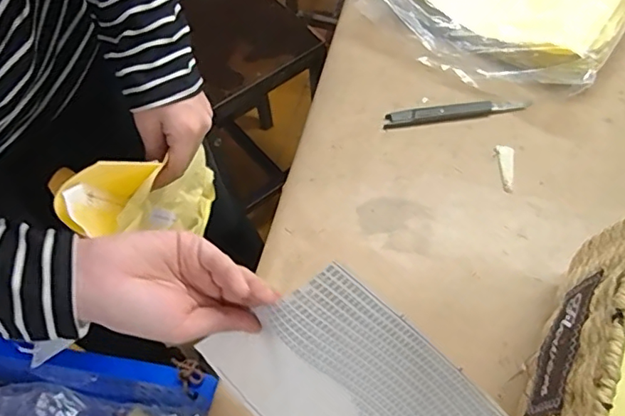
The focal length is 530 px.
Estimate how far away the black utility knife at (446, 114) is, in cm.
60.3
